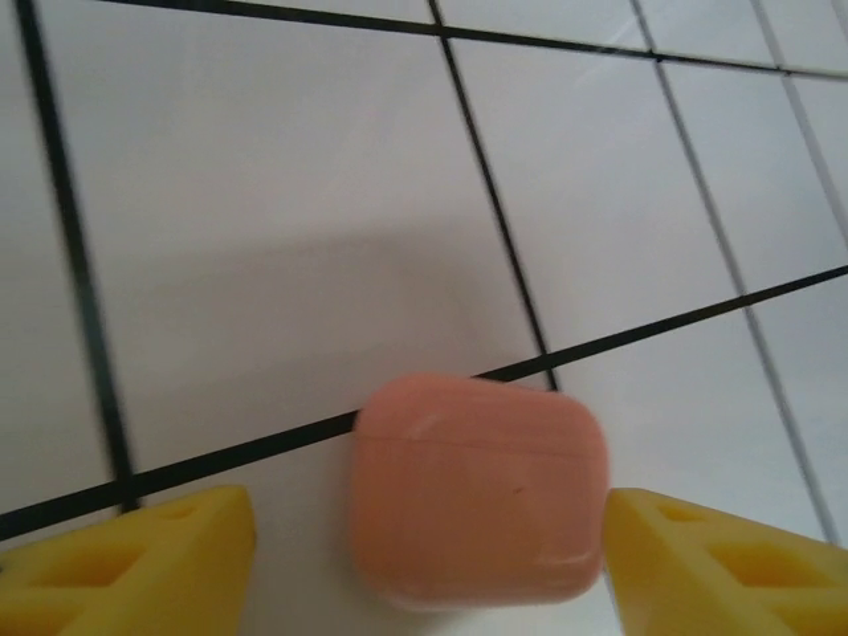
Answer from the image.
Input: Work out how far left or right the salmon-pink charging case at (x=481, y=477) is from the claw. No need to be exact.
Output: Right: 0.01 m
